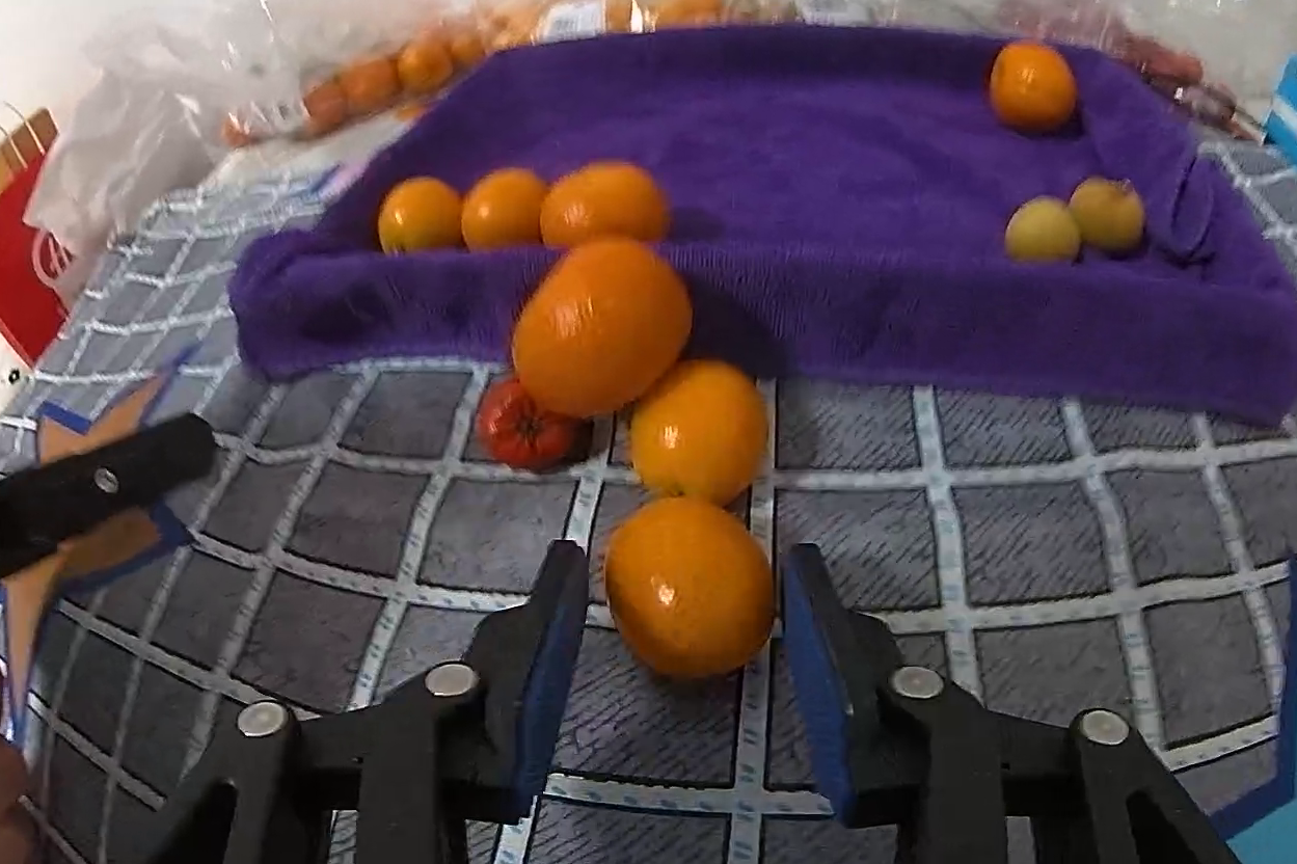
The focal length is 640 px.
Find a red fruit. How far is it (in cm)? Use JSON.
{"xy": [525, 423], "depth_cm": 15.0}
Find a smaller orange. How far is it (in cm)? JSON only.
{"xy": [697, 431], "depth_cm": 13.3}
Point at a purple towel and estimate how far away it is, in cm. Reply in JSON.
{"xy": [829, 147], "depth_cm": 24.5}
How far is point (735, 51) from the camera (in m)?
0.286
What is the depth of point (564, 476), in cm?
15.6
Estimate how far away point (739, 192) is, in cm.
22.7
